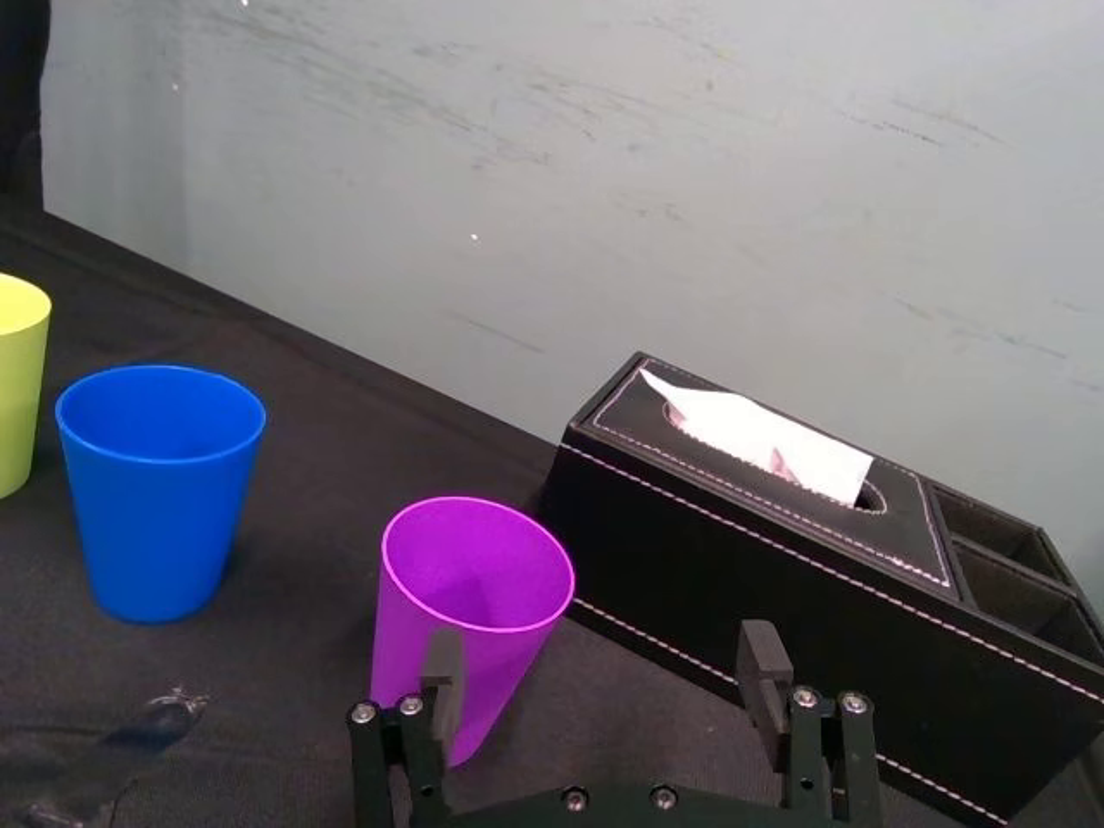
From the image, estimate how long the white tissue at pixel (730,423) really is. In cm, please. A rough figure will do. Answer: 10 cm
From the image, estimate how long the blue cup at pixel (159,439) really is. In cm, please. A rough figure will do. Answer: 9 cm
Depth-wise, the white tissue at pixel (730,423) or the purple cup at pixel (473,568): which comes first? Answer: the purple cup
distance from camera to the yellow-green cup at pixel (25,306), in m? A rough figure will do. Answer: 0.28 m
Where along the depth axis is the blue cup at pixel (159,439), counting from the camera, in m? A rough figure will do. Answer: 0.27 m
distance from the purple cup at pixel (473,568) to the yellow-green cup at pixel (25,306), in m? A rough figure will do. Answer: 0.21 m
